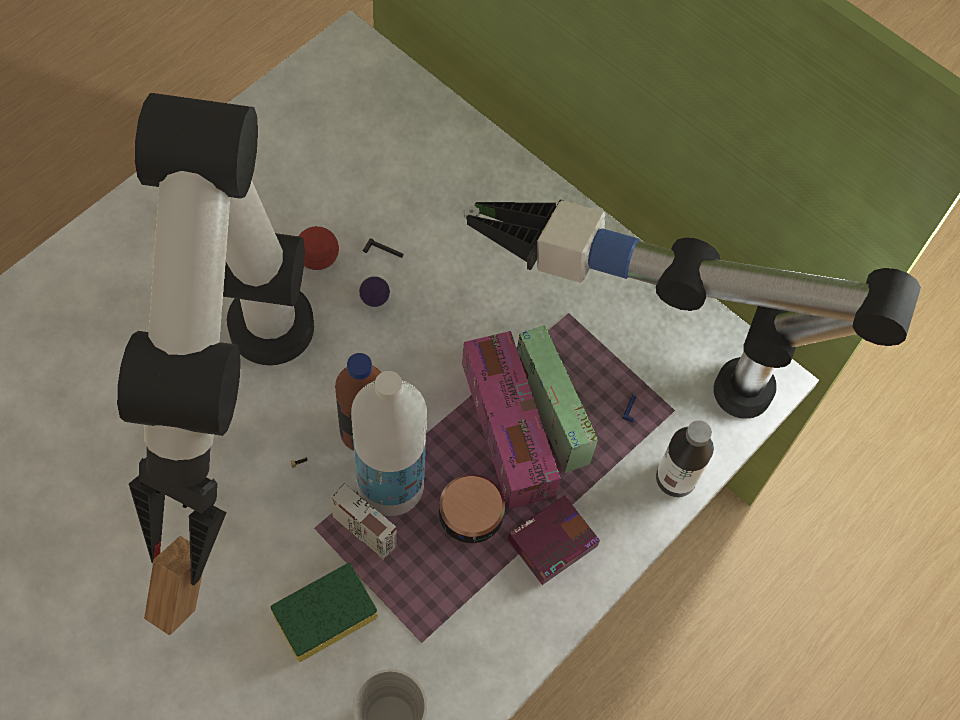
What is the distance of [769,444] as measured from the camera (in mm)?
2213

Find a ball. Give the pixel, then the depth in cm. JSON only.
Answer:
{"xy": [374, 291], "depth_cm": 184.0}

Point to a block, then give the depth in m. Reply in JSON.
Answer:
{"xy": [171, 588], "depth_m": 1.431}

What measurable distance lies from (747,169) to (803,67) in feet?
0.739

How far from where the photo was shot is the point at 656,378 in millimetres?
1848

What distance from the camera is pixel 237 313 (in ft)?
5.968

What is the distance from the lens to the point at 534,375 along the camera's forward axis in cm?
176.3

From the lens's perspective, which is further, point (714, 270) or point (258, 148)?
point (258, 148)

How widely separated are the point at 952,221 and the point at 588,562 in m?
1.407

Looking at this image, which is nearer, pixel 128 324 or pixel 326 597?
pixel 326 597

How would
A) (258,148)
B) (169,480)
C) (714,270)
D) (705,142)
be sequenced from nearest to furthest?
(169,480), (714,270), (705,142), (258,148)

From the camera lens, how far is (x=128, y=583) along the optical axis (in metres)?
1.679

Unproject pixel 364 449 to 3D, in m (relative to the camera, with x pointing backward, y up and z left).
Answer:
(-1.561, -0.105, 0.135)

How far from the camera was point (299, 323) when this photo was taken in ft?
5.962

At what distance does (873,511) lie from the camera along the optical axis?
242.8 centimetres

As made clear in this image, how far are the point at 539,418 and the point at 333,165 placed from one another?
1.736 feet

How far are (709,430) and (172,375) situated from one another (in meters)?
0.698

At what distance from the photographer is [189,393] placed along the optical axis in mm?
1253

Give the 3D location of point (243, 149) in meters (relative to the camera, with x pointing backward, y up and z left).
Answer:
(-1.266, 0.200, 0.225)
